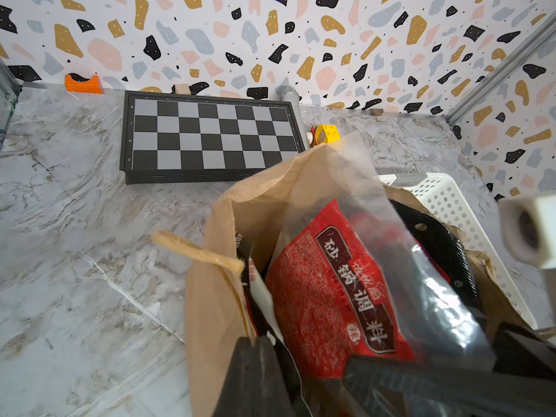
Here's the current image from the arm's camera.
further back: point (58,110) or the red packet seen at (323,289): point (58,110)
